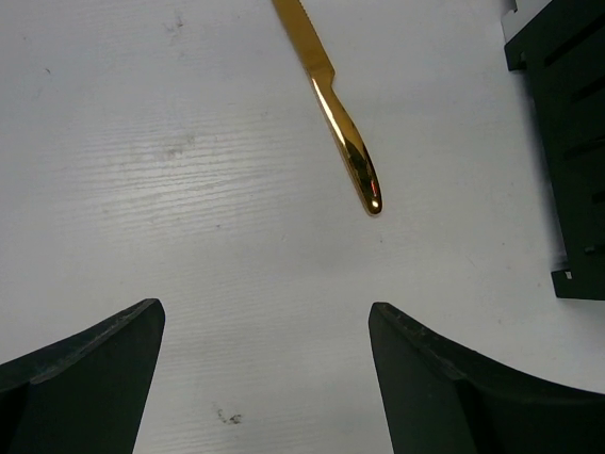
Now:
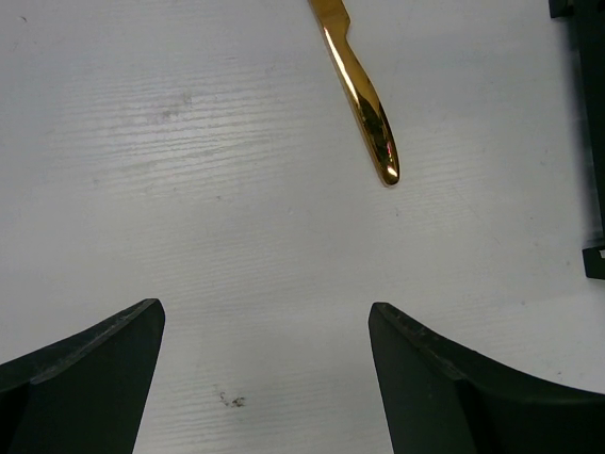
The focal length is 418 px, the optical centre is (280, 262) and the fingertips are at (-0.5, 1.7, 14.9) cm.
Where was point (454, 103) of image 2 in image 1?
[429, 143]
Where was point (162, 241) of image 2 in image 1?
[165, 266]
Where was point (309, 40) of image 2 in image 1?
[299, 88]
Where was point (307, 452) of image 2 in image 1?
out of view
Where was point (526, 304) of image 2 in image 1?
[503, 323]
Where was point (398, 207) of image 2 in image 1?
[382, 234]
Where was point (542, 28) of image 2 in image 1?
[504, 79]
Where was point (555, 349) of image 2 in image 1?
[532, 365]
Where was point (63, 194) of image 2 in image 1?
[75, 223]
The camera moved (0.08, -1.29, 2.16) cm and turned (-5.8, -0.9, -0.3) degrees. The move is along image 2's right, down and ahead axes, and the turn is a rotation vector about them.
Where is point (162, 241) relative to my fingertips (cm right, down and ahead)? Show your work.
In image 1: (165, 266)
Lens distortion: small
Corrected for the turn = (165, 266) rotated by (5.8, 0.9, 0.3) degrees = (172, 223)
Disparity in y = 223 − 241 = -18 px
Pixels from centre = 223 − 262 = -39 px
Depth = (focal length × move down − pixels from centre × move ahead) / disparity = (418 × (-1.29) − (-39) × 2.16) / (-18) = (-539.22 − (-84.24)) / (-18) = -454.98 / (-18) = 25.3 cm
Right of the camera = (x − centre x) × depth / focal length = (162 − 280) × 25.3 / 418 = -7.1 cm
Down from the camera = (y − centre y) × depth / focal length = (241 − 262) × 25.3 / 418 = -1.3 cm
Offset = (right, down, depth) − fingertips = (-7.1, -1.3, 25.3) − (-0.5, 1.7, 14.9) = (-6.6, -3.0, 10.4) cm
Is that point where the fingertips would close? no
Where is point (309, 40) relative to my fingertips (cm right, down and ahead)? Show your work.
In image 1: (299, 88)
Lens distortion: small
Corrected for the turn = (299, 88) rotated by (5.8, 0.9, 0.3) degrees = (308, 36)
Disparity in y = 36 − 40 = -4 px, too small to triangulate
Depth by eye ≈ 25.4 cm
Right of the camera = (x − centre x) × depth / focal length = (309 − 280) × 25.4 / 418 = 1.8 cm
Down from the camera = (y − centre y) × depth / focal length = (40 − 262) × 25.4 / 418 = -13.5 cm
Offset = (right, down, depth) − fingertips = (1.8, -13.5, 25.4) − (-0.5, 1.7, 14.9) = (2.3, -15.2, 10.5) cm
Is that point where the fingertips would close? no
